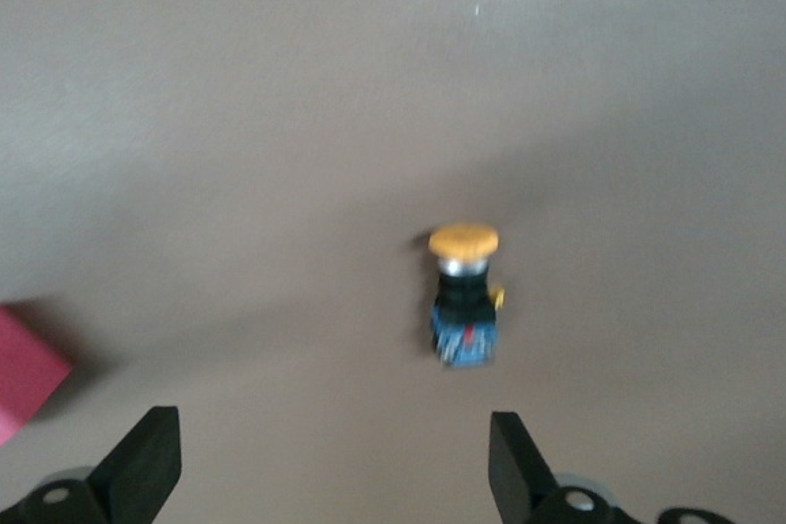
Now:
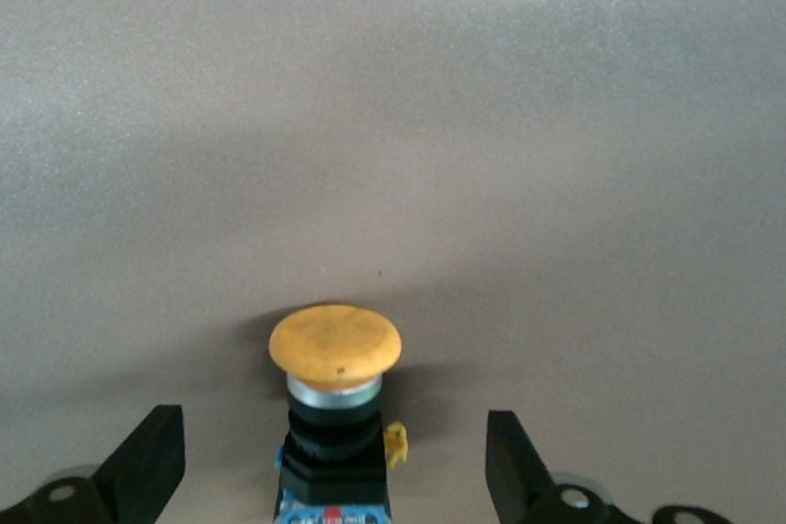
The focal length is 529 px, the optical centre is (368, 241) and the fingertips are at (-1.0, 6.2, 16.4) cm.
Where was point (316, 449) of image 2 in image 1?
[456, 297]
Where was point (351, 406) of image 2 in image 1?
[473, 275]
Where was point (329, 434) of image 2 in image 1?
[463, 289]
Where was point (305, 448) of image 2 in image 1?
[450, 297]
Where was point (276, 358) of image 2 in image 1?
[432, 250]
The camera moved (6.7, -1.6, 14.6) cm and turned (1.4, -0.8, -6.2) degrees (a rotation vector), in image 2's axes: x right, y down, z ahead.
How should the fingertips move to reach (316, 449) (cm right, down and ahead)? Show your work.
Match in image 1: (456, 297)
Lens distortion: small
Without the rotation = (456, 297) rotated by (-1.4, 0.8, 6.2) degrees = (457, 320)
Parallax in x = 457 − 316 = 141 px
Pixels from centre = 457 − 368 = 89 px
Depth = (focal length × move right − pixels from centre × move ahead) / parallax = (529 × 6.7 − 89 × 14.6) / 141 = (3544.3 − 1299.4) / 141 = 2244.9 / 141 = 15.9 cm
Right of the camera = (x − centre x) × depth / focal length = (316 − 368) × 15.9 / 529 = -1.6 cm
Down from the camera = (y − centre y) × depth / focal length = (449 − 241) × 15.9 / 529 = 6.3 cm
Offset = (right, down, depth) − fingertips = (-1.6, 6.3, 15.9) − (-1.0, 6.2, 16.4) = (-0.6, 0.1, -0.5) cm
If I closed now, would that point be between the fingertips? yes
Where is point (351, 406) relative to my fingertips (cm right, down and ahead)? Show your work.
Match in image 1: (473, 275)
Lens distortion: small
Without the rotation = (473, 275) rotated by (-1.4, 0.8, 6.2) degrees = (476, 300)
Parallax in x = 476 − 351 = 125 px
Pixels from centre = 476 − 368 = 108 px
Depth = (focal length × move right − pixels from centre × move ahead) / parallax = (529 × 6.7 − 108 × 14.6) / 125 = (3544.3 − 1576.8) / 125 = 1967.5 / 125 = 15.7 cm
Right of the camera = (x − centre x) × depth / focal length = (351 − 368) × 15.7 / 529 = -0.5 cm
Down from the camera = (y − centre y) × depth / focal length = (406 − 241) × 15.7 / 529 = 4.9 cm
Offset = (right, down, depth) − fingertips = (-0.5, 4.9, 15.7) − (-1.0, 6.2, 16.4) = (0.5, -1.3, -0.7) cm
If I closed now, would that point be between the fingertips? maybe
